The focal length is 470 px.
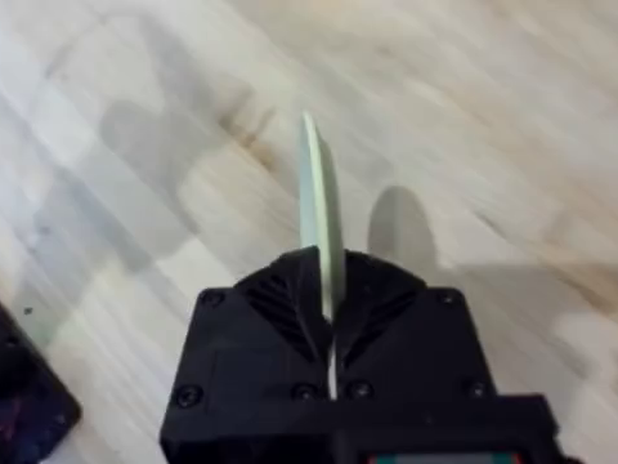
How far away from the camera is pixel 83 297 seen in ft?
1.555

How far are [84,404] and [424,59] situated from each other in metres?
0.448

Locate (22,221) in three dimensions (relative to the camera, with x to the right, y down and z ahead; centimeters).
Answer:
(-29.9, -1.2, 50.4)

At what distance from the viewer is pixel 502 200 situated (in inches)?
14.57

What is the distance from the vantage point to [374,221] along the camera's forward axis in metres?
0.398

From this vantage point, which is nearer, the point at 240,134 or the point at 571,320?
the point at 571,320

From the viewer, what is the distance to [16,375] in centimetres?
44.9

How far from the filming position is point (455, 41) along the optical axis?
389 millimetres

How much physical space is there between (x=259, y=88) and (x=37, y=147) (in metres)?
0.253

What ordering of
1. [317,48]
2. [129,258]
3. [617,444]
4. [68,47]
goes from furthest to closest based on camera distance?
[68,47]
[129,258]
[317,48]
[617,444]

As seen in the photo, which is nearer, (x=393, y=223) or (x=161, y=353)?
(x=393, y=223)

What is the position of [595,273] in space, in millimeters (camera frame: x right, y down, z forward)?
(216, 32, 348)

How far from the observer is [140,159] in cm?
46.9

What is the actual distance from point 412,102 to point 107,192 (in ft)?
1.009

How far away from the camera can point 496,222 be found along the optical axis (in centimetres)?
37.1

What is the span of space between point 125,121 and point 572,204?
41.5cm

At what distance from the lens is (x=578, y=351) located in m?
0.348

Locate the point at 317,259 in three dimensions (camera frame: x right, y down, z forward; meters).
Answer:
(0.003, 0.010, 0.164)

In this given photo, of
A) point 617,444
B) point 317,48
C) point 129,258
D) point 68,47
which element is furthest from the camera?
point 68,47

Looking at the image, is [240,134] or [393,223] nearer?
[393,223]

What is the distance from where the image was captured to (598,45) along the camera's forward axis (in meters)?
0.357

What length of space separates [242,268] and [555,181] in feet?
0.889

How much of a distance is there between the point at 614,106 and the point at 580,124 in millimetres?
28
